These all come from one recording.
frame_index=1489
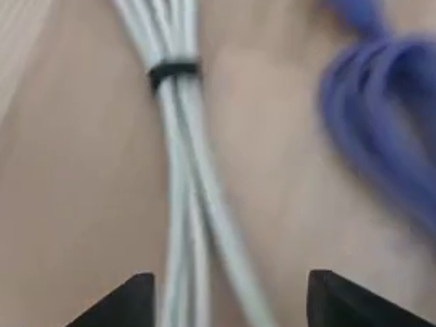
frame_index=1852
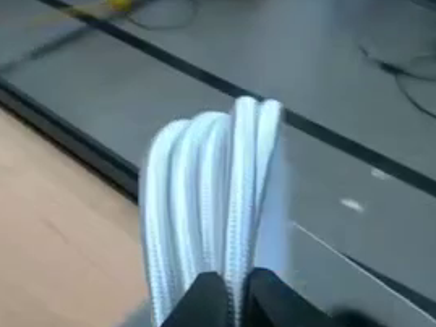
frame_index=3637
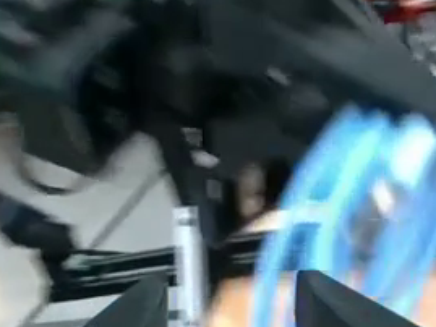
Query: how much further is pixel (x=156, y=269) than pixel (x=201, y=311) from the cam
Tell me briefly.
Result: Estimated 5.4 inches.
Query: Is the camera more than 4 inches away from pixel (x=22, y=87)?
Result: yes
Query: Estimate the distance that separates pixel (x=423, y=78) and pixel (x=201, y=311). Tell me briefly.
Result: 18.1 inches
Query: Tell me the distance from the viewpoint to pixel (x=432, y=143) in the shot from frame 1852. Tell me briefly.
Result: 71.3 inches from the camera.
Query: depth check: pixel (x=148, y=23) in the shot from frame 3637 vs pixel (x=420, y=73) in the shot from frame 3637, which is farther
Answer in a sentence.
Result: Pixel (x=148, y=23) in the shot from frame 3637 lies farther out.
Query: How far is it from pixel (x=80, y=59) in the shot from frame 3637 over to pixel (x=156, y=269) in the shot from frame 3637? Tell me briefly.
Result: ~22.4 inches
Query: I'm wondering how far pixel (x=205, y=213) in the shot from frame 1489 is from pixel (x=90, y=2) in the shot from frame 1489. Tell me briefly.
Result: ~2.6 inches
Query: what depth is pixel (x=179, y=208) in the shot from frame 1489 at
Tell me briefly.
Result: Estimated at 5.1 inches.
